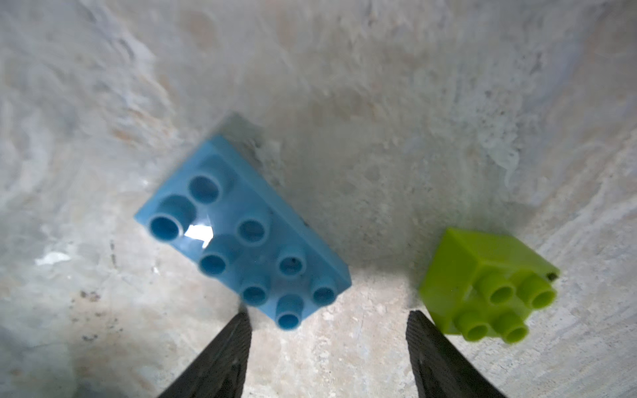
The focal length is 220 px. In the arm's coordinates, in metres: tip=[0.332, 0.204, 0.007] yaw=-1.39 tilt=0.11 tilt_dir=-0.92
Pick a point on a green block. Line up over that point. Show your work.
Green block: pixel (487, 281)
Where the gripper would land: (324, 316)
Error right in the picture ~ 0.051 m
Error up in the picture ~ 0.032 m
Picture right, in the arm's axes = (cos(yaw), sin(yaw)) = (cos(-1.39), sin(-1.39)) = (0.180, -0.984)
Picture up, in the arm's axes = (-sin(yaw), cos(yaw)) = (0.984, 0.180)
Move = error right * picture right + error up * picture up = 0.051 * (0.180, -0.984) + 0.032 * (0.984, 0.180) = (0.041, -0.044) m
New position = tip + move = (0.332, 0.204) + (0.041, -0.044) = (0.373, 0.160) m
Distance to move = sqrt(0.041**2 + (-0.044)**2) = 0.060 m
Lined up to begin with (within 0.02 m)? 0.060 >= 0.02, so no
